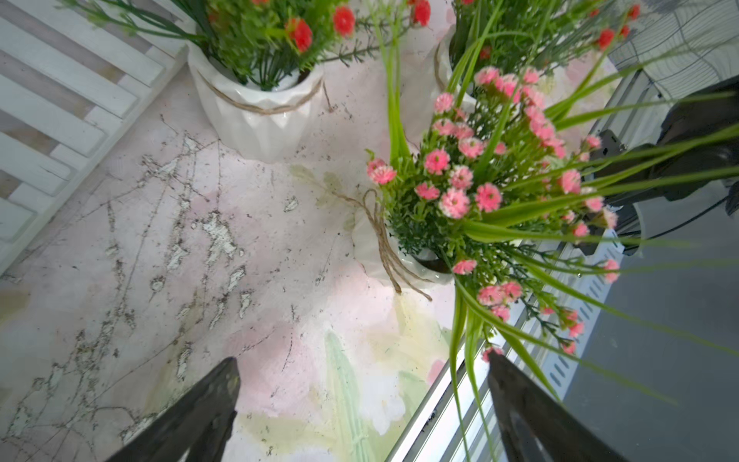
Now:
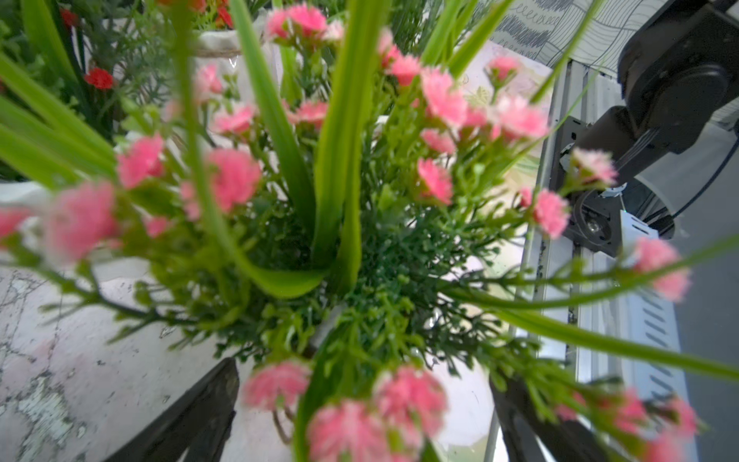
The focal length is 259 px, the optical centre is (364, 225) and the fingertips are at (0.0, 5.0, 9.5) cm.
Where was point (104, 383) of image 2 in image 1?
[252, 229]
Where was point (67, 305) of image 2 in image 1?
[223, 168]
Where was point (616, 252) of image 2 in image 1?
[590, 253]
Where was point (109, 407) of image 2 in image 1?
[256, 244]
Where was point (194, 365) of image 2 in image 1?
[305, 236]
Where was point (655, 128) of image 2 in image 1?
[665, 177]
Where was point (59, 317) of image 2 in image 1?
[219, 176]
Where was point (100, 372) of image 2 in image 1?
[249, 222]
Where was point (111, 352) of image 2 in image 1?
[255, 211]
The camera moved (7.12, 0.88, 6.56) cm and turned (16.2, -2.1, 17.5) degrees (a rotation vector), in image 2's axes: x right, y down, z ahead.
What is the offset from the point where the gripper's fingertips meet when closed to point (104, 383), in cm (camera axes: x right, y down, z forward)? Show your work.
Match in image 1: (252, 229)
Lens distortion: small
With the camera's turn undone = (252, 229) rotated by (-16.2, 2.1, -17.5) degrees = (274, 337)
Shift in x = 274 - 104 = 170 px
Pixels from centre = 274 - 364 = -90 px
Depth = (focal length * move right - pixels from centre * move ahead) / shift = (259 * 7.12 - (-90) * 6.56) / 170 = (1844.08 - (-590.4)) / 170 = 2434.48 / 170 = 14.3 cm
Right of the camera ≈ -14.4 cm
Down from the camera ≈ 8.2 cm
From the fingertips = (right, down, depth) - fingertips = (-14.4, 8.2, 14.3) - (0.0, 5.0, 9.5) = (-14.4, 3.2, 4.8) cm
If I closed now, would that point be between the fingertips? no
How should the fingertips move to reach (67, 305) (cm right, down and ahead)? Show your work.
Match in image 1: (223, 168)
Lens distortion: small
With the camera's turn undone = (223, 168) rotated by (-16.2, 2.1, -17.5) degrees = (235, 284)
Shift in x = 235 - 67 = 168 px
Pixels from centre = 235 - 364 = -129 px
Depth = (focal length * move right - pixels from centre * move ahead) / shift = (259 * 7.12 - (-129) * 6.56) / 168 = (1844.08 - (-846.24)) / 168 = 2690.32 / 168 = 16.0 cm
Right of the camera ≈ -18.4 cm
Down from the camera ≈ 4.7 cm
From the fingertips = (right, down, depth) - fingertips = (-18.4, 4.7, 16.0) - (0.0, 5.0, 9.5) = (-18.4, -0.3, 6.5) cm
If I closed now, would that point be between the fingertips? no
